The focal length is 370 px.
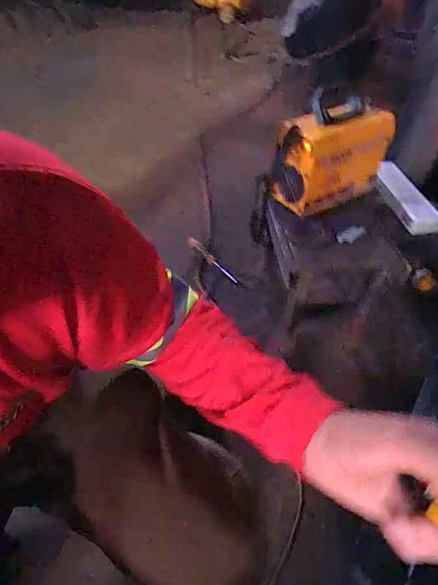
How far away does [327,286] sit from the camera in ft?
3.13

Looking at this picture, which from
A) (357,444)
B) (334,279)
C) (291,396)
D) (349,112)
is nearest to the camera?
(357,444)

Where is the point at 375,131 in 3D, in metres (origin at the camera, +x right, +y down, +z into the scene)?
(0.343, -0.350, 0.820)

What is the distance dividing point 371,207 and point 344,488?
908 mm

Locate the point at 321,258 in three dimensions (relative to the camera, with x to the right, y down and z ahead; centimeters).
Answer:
(25.2, -8.4, 91.7)

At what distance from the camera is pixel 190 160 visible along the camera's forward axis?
109.5 centimetres

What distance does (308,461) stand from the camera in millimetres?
272

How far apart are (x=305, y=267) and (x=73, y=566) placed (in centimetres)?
77.4

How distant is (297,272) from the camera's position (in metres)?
0.99

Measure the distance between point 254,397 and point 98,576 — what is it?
544 mm

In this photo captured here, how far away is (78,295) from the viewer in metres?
0.22

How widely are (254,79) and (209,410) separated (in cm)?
77.5

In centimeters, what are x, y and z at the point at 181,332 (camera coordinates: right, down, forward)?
(-3.7, 3.9, 36.8)

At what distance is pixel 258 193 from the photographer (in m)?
0.96

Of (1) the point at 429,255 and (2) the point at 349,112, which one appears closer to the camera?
(2) the point at 349,112

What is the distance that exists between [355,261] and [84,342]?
2.459ft

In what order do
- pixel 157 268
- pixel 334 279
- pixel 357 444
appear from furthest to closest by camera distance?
pixel 334 279
pixel 157 268
pixel 357 444

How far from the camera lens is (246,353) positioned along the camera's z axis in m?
0.33

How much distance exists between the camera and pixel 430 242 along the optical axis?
3.388 ft

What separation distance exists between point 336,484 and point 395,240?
0.95 metres

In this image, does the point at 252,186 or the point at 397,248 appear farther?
the point at 397,248

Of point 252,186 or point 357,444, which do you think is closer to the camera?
point 357,444

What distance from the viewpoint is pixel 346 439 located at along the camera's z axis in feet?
0.82
